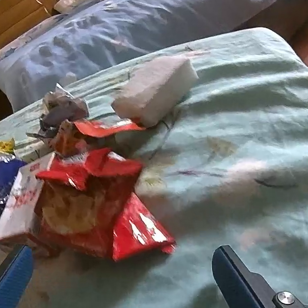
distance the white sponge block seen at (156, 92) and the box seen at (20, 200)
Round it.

Roughly 15 cm.

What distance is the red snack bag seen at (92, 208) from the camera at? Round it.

Roughly 13 cm.

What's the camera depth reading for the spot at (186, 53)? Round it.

Roughly 31 cm.

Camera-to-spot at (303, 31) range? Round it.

Roughly 121 cm.

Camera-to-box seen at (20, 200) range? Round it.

Roughly 18 cm.

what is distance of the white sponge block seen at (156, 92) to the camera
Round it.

Roughly 21 cm.

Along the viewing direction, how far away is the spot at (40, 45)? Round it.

Roughly 56 cm.

